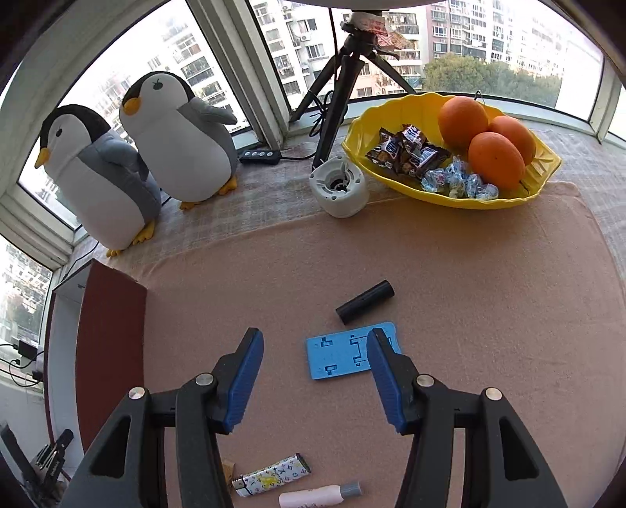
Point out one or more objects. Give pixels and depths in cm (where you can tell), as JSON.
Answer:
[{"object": "black cylinder", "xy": [366, 302], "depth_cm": 20.0}, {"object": "pink cloth", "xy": [469, 312], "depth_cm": 18.5}, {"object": "blue flat plate", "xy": [340, 351], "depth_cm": 19.4}, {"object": "pink tube", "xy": [319, 496]}, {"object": "patterned lighter", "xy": [273, 474], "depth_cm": 15.4}]

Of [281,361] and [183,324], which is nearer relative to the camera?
[281,361]

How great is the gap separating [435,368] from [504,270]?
0.124 m

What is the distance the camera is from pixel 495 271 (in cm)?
19.2

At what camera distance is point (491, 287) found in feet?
0.614

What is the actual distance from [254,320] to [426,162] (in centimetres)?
25.7

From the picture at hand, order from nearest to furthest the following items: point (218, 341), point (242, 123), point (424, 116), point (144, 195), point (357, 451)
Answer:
1. point (357, 451)
2. point (218, 341)
3. point (424, 116)
4. point (144, 195)
5. point (242, 123)

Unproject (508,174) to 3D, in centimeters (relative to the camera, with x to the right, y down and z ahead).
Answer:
(21.0, -10.5, 18.3)

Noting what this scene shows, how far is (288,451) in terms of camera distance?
0.171 m

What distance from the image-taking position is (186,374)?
0.222 meters

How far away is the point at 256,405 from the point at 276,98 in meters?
0.381

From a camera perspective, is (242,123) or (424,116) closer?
(424,116)

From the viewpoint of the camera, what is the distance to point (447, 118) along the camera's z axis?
227 mm

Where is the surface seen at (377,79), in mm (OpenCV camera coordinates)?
(103, -311, 288)

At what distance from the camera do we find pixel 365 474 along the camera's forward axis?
0.484 ft

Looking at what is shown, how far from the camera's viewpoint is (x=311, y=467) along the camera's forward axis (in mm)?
160

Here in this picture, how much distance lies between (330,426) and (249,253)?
198 mm

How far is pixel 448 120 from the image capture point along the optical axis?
22.8cm
